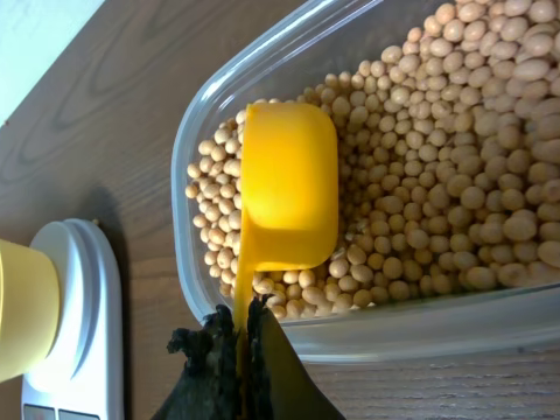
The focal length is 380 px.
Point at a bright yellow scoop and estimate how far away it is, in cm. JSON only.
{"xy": [289, 145], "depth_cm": 12.0}
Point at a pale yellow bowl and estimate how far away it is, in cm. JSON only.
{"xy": [9, 303], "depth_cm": 26.2}
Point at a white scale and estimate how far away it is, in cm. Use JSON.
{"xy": [72, 385], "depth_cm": 30.1}
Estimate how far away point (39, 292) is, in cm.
28.4
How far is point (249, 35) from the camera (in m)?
0.263
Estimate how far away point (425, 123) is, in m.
0.136
